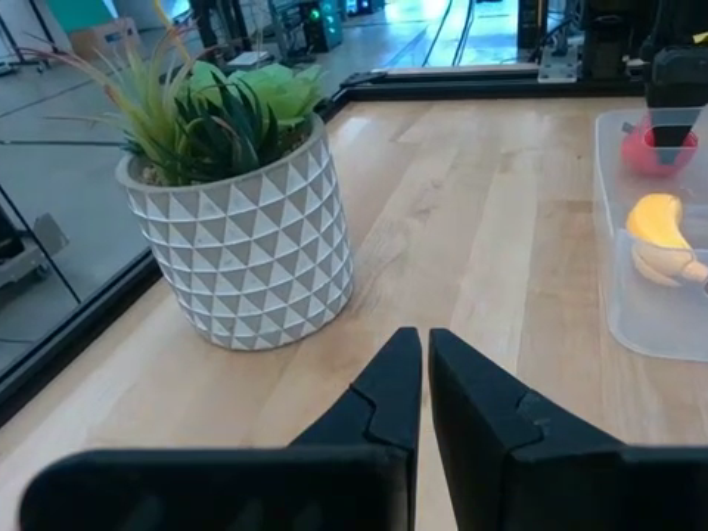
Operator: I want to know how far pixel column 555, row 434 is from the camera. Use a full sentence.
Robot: Measured from the camera, pixel column 555, row 434 is 5.9 cm away.
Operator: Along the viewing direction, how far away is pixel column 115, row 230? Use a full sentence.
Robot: Seen from the camera, pixel column 115, row 230 lies at a depth of 226.9 cm.
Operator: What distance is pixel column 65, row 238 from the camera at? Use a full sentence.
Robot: Looking through the camera, pixel column 65, row 238 is about 223.9 cm away.
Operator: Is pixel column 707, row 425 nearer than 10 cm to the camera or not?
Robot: no
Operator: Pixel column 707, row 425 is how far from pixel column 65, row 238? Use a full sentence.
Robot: The 3D distance between pixel column 65, row 238 and pixel column 707, row 425 comes to 250.7 cm.
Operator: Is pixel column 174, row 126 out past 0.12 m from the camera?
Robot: yes
